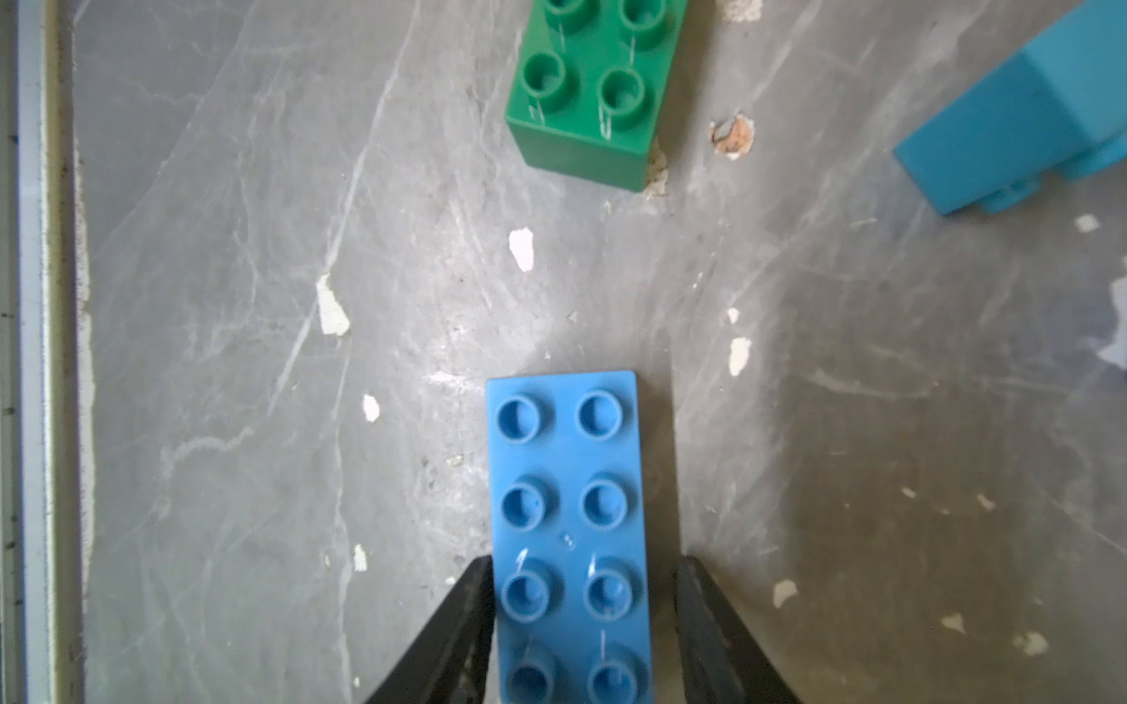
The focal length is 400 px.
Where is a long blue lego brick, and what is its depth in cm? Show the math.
Position in the image: (565, 446)
Edges: (494, 545), (644, 537)
Apparent size = √((644 - 494)² + (545 - 537)²) = 150 px
True size ≈ 3.1 cm
Depth = focal length × true size / apparent size = 400 × 3.1 / 150 = 8.3 cm
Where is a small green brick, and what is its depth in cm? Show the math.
Position in the image: (596, 50)
Edges: (518, 62), (663, 96)
Apparent size = √((663 - 518)² + (96 - 62)²) = 149 px
True size ≈ 3.0 cm
Depth = focal length × true size / apparent size = 400 × 3.0 / 149 = 8.1 cm
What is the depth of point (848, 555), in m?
0.095
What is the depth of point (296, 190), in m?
0.110
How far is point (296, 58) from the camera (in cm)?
11.1
